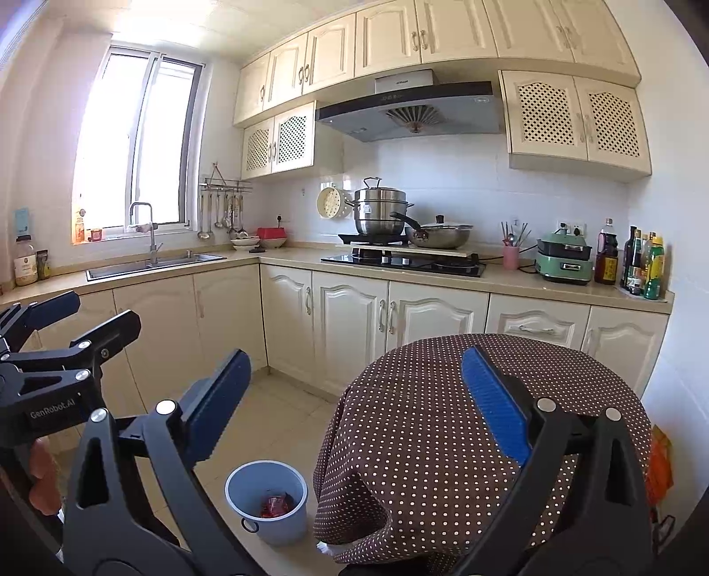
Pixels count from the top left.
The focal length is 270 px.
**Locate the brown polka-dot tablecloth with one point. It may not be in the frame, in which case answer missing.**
(443, 421)

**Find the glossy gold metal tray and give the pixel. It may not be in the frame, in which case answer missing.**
missing

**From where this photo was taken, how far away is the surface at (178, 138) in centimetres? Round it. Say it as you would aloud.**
One hundred fifty-three centimetres.

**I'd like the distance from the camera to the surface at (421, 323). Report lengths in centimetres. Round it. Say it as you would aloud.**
One hundred five centimetres.

